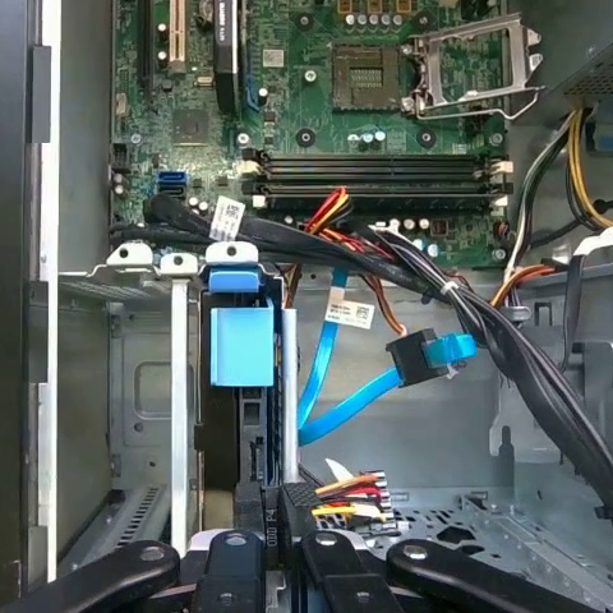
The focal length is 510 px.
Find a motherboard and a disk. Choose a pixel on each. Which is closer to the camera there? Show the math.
Motherboard: at (345, 77), depth ≈ 31.3 cm
Disk: at (240, 349), depth ≈ 16.9 cm
Comparison: 16.9 < 31.3
Answer: disk
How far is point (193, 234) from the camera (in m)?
0.251
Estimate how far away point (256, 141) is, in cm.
31.4
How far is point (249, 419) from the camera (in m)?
0.173
